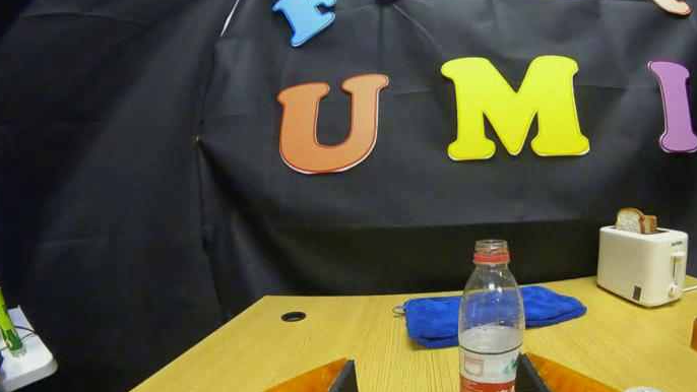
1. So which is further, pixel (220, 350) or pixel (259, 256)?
pixel (259, 256)
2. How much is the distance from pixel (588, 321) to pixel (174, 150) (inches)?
39.5 inches
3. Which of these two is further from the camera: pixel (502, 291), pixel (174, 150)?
pixel (174, 150)
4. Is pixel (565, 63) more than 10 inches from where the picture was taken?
yes
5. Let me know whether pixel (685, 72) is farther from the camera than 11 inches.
yes
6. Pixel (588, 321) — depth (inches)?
15.9 inches
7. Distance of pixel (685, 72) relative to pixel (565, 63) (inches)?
16.2 inches
